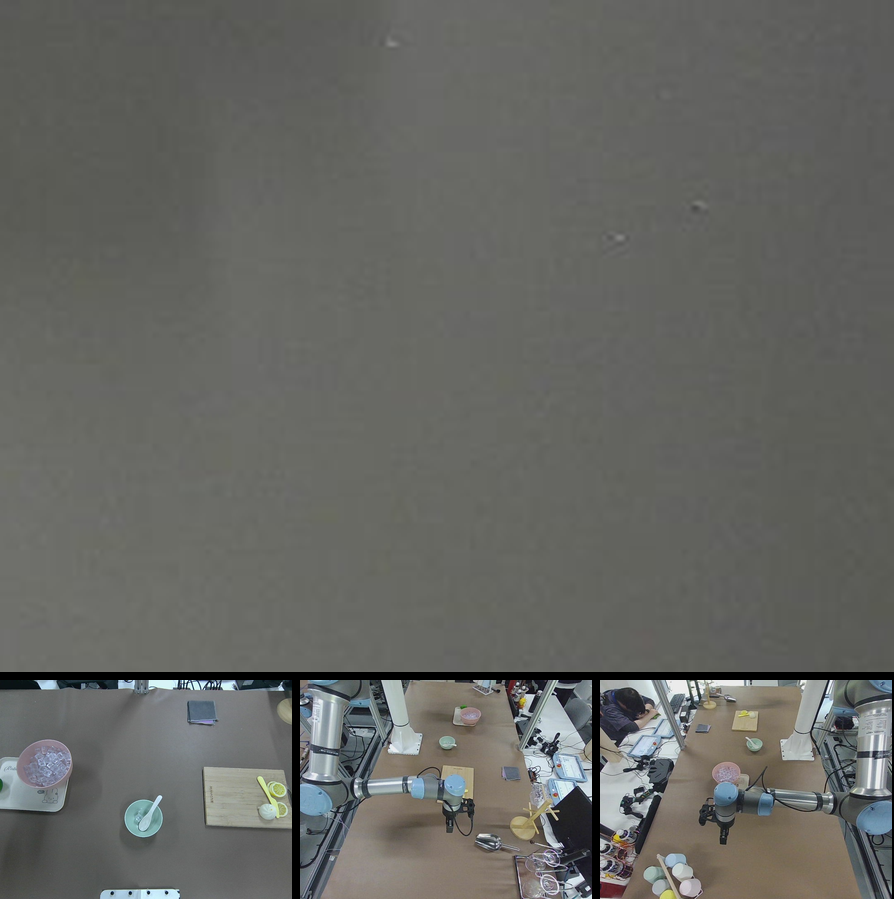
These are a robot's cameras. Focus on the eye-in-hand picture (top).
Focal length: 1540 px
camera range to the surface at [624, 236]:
41 centimetres.
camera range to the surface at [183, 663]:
39 centimetres.
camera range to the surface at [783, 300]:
41 centimetres.
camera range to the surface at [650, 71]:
42 centimetres.
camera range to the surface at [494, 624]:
40 centimetres.
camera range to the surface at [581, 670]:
40 centimetres.
